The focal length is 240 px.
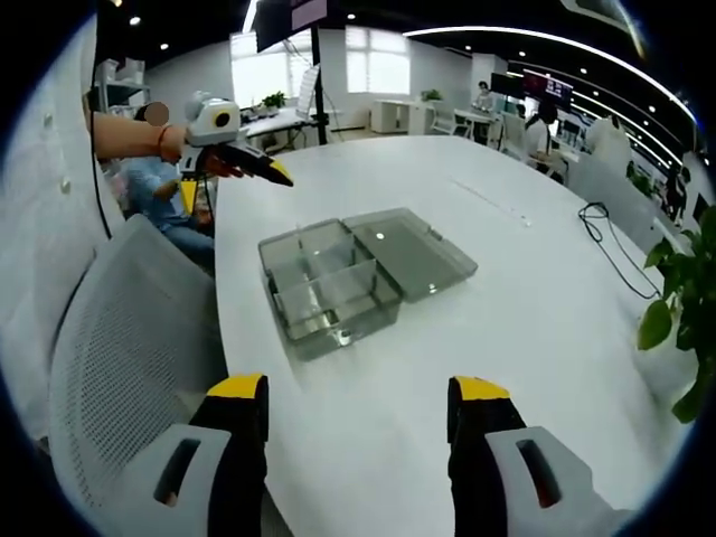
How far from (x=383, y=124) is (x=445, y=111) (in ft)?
5.338

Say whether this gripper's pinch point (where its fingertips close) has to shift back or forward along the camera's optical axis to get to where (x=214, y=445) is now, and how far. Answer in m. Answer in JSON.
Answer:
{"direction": "back", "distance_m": 0.078}

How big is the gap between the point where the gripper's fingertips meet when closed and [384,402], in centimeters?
8.4

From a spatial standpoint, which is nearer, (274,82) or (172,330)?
(172,330)

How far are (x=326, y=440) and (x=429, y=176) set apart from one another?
598 millimetres

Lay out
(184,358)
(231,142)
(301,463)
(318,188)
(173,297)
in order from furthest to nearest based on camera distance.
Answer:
1. (318,188)
2. (231,142)
3. (173,297)
4. (184,358)
5. (301,463)

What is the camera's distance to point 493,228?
1.268 feet

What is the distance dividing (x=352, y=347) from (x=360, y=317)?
0.147 ft

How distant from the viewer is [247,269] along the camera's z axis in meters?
0.317

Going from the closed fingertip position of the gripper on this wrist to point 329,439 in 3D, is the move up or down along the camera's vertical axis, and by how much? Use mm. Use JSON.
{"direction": "down", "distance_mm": 78}

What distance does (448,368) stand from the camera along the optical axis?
20.8 centimetres

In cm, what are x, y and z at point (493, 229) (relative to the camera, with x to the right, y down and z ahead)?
(24.9, -8.1, 38.2)

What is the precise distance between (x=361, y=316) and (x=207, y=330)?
202 millimetres

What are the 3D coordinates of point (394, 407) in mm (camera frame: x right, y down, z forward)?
(31, 118, 184)

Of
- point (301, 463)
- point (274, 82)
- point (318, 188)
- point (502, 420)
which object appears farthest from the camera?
point (274, 82)

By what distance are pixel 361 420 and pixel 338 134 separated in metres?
4.787

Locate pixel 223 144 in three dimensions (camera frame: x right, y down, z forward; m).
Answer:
(-0.189, -0.179, 0.254)

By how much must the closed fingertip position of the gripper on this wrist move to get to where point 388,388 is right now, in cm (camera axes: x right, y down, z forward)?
(2.3, 4.4, 7.3)

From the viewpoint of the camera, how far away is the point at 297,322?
8.02 inches

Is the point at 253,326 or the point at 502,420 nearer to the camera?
the point at 502,420

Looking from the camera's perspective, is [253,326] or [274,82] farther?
[274,82]

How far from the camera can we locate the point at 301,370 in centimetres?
21.1

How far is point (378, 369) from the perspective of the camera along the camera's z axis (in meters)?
0.212

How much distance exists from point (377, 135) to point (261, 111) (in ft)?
7.792

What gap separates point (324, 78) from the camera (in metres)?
3.459

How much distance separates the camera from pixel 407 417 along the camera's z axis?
6.94 inches

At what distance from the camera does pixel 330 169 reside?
596 millimetres
